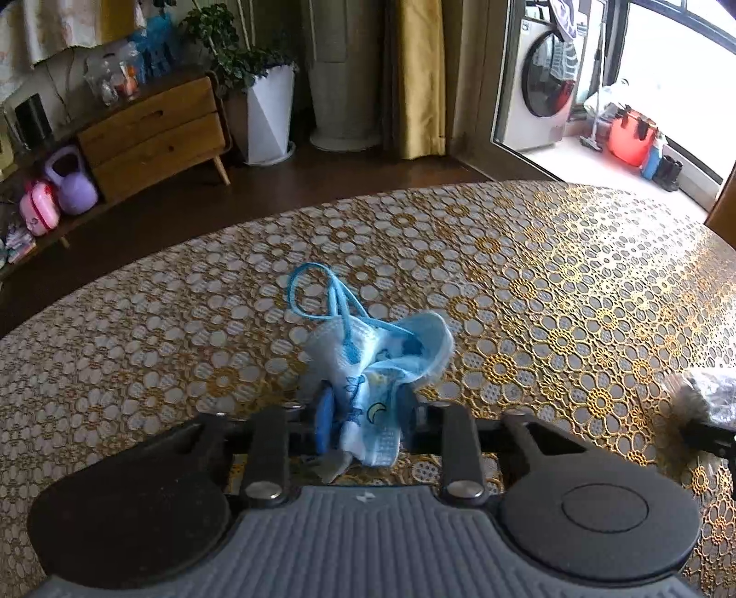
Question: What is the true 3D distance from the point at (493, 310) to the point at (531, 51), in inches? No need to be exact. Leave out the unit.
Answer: 59

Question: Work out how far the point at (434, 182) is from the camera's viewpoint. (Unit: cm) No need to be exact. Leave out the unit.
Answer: 119

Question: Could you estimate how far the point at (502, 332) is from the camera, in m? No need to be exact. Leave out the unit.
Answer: 0.20

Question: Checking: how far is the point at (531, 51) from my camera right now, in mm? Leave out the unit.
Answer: 1028

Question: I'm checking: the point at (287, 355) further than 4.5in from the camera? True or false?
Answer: True

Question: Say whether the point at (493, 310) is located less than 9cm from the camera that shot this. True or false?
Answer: False

